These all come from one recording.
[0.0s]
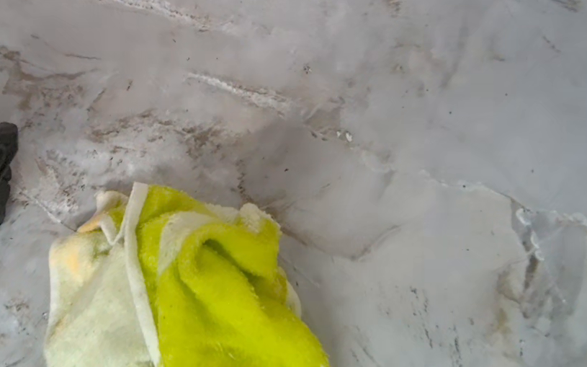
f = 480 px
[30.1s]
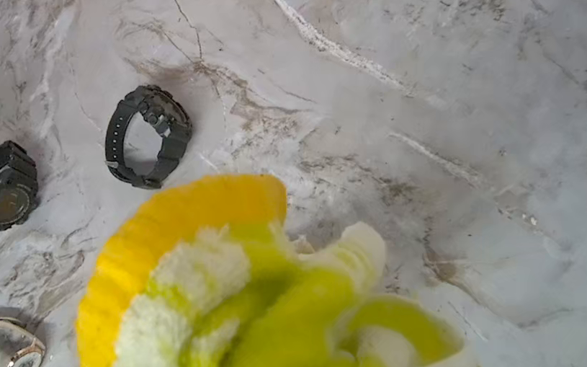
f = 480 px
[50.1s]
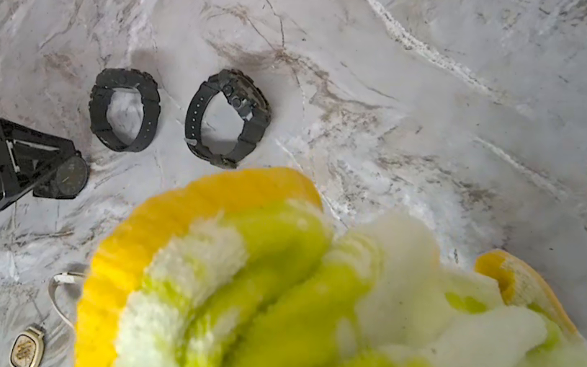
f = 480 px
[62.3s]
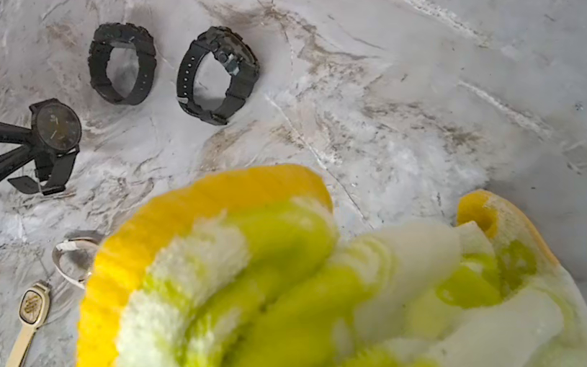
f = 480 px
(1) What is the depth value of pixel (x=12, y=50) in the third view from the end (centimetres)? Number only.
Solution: 49.5
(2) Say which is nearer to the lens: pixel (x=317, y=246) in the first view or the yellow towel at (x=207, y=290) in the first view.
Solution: yellow towel at (x=207, y=290) in the first view
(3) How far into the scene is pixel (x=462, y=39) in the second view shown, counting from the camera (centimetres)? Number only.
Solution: 38.5
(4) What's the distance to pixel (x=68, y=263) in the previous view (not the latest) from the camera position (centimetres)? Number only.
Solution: 46.6
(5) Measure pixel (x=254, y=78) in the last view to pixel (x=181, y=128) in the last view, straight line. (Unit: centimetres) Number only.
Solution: 9.0
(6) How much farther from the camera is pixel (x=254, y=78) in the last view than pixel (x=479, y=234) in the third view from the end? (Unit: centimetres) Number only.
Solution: 7.2
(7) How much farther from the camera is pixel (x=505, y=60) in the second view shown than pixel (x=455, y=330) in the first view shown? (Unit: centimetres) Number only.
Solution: 11.4
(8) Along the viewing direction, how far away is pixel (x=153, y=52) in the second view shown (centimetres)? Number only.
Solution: 44.9
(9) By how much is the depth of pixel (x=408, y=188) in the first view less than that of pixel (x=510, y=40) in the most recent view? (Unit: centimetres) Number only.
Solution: 9.8
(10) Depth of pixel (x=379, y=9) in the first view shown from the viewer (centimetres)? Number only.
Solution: 29.8
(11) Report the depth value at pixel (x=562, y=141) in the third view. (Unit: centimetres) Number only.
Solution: 37.2
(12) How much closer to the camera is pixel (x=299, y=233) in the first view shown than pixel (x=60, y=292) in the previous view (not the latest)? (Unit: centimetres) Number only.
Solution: 18.5
